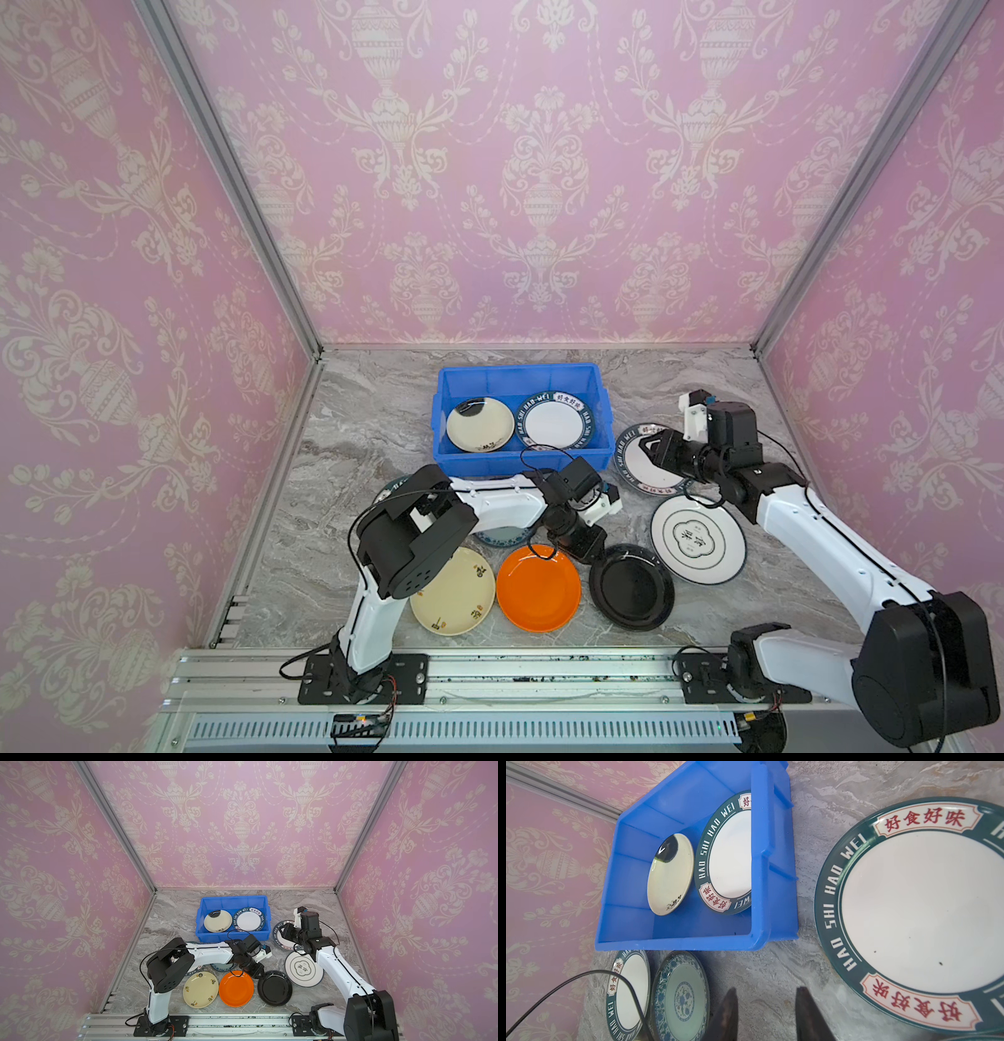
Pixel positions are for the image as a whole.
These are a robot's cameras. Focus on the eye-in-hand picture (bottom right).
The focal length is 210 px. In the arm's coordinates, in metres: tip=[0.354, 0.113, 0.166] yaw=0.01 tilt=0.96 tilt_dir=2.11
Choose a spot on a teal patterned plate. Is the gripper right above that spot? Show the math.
Teal patterned plate: at (680, 1003)
Where the gripper would land: (846, 974)
Gap right in the picture ≈ -0.280 m
Gap up in the picture ≈ -0.054 m
Picture right, in the arm's axes = (cos(yaw), sin(yaw)) = (cos(0.01), sin(0.01)) = (1.000, 0.010)
Picture up, in the arm's axes = (-sin(yaw), cos(yaw)) = (-0.010, 1.000)
Move = gap right × picture right + gap up × picture up = -0.280 × (1.000, 0.010) + (-0.054) × (-0.010, 1.000) = (-0.279, -0.057) m
New position = tip + move = (0.354, 0.113) + (-0.279, -0.057) = (0.075, 0.056) m
Length of the move = √((-0.279)² + (-0.057)²) = 0.285 m
Lined up (within 0.02 m)? 0.285 ≥ 0.02, so no
